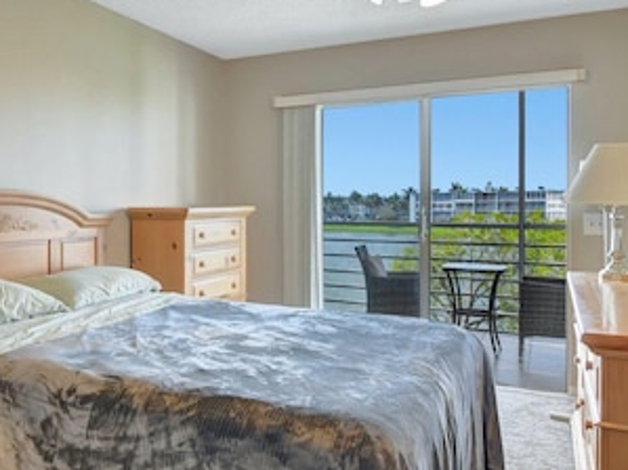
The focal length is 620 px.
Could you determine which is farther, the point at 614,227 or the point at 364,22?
the point at 364,22

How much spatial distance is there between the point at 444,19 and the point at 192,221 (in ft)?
7.20

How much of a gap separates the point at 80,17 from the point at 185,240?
5.00 feet

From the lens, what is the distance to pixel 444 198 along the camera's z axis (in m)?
4.87

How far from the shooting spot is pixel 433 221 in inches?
192

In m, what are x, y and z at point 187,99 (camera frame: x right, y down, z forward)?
(-1.00, -1.07, 4.71)

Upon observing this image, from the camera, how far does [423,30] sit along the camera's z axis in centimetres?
460

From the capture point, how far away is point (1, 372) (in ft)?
6.19

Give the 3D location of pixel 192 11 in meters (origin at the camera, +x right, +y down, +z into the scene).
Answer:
(-0.79, -1.45, 3.82)

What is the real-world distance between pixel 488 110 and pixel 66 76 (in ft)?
9.92

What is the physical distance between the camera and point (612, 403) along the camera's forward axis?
2.14 metres

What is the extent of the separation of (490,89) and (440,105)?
403 millimetres

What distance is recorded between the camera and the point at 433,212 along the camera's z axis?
487 cm

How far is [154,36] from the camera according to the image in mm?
4227

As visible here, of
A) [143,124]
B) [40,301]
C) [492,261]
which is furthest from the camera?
[492,261]

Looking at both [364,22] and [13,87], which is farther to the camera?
[364,22]

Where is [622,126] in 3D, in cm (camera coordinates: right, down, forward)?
(191, -71, 435)

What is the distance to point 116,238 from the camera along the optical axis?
391 centimetres

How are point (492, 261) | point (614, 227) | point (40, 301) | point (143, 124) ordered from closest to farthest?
point (40, 301) < point (614, 227) < point (143, 124) < point (492, 261)

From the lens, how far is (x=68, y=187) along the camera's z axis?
11.3 feet

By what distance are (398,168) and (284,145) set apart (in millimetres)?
918

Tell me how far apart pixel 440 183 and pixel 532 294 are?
99 centimetres

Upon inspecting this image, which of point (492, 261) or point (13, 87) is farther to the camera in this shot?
point (492, 261)
